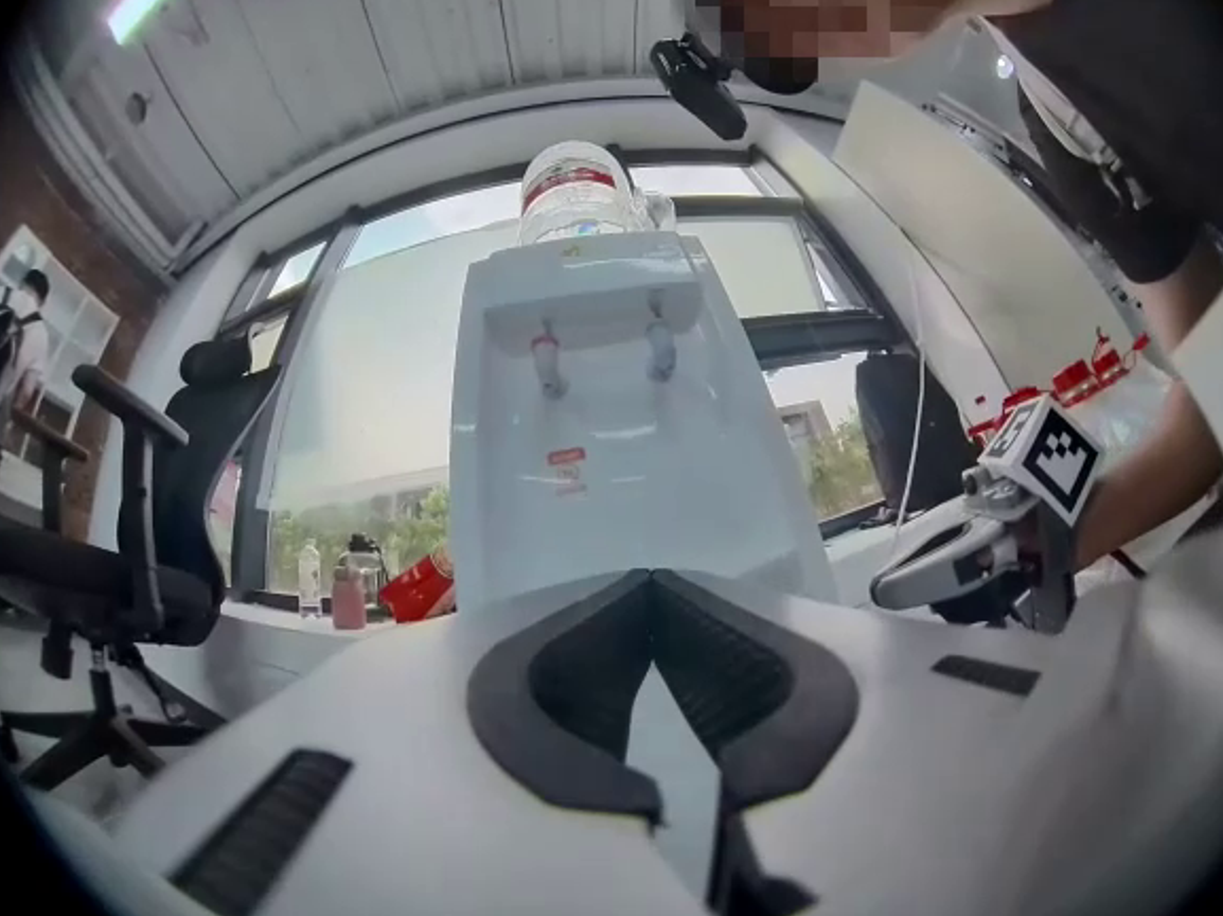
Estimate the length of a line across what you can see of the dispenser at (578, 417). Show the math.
Real span: about 29.0 cm
Opposite edges: (451, 419), (774, 414)
Apparent span = sqrt((774 - 451)^2 + (419 - 414)^2) = 323 px
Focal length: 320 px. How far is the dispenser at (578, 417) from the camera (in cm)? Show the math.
Depth = focal length * real span / apparent span = 320 * 29.0 / 323 = 28.7 cm
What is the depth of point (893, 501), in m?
0.717
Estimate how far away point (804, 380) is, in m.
1.104
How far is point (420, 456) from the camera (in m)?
0.889
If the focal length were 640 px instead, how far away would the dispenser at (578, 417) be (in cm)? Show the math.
Depth = focal length * real span / apparent span = 640 * 29.0 / 323 = 57.5 cm
